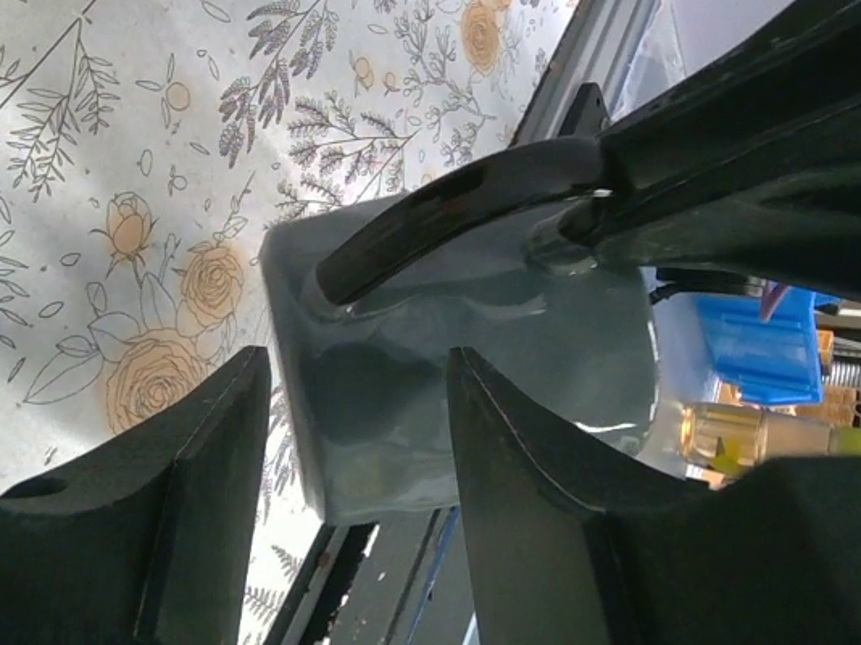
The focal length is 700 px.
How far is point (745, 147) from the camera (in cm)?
12.5
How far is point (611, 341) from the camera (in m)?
0.16
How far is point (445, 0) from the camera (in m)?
0.35
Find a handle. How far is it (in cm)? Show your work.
Location: (552, 170)
Edges: (316, 276), (599, 147)
Span in the image = √((599 − 316)² + (276 − 147)²) = 311 px
Real span ≈ 6.6 cm
Distance from the camera = focal length × real span ÷ span in the image = 700 × 6.6 ÷ 311 = 14.9 cm
